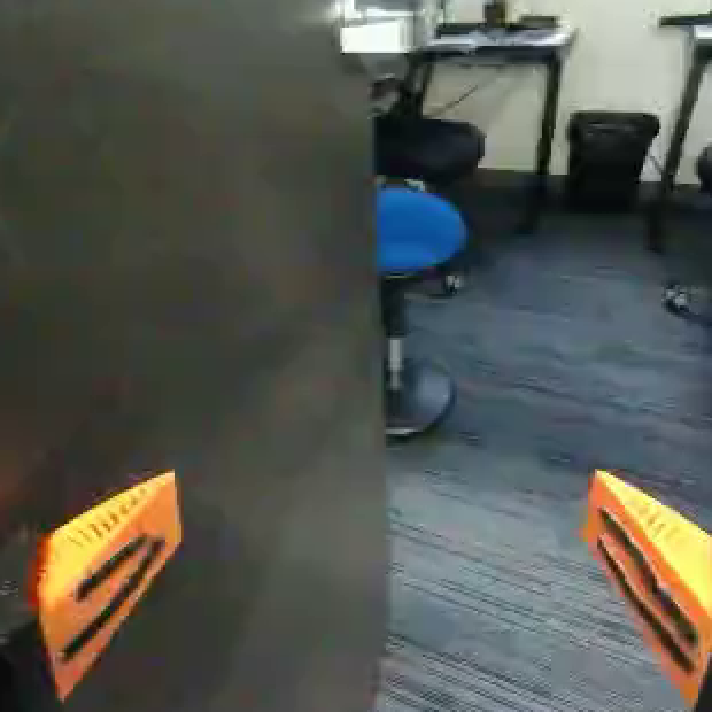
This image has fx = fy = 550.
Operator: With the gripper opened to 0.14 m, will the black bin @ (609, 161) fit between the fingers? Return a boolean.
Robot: False
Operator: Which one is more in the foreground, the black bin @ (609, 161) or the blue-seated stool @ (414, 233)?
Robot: The blue-seated stool.
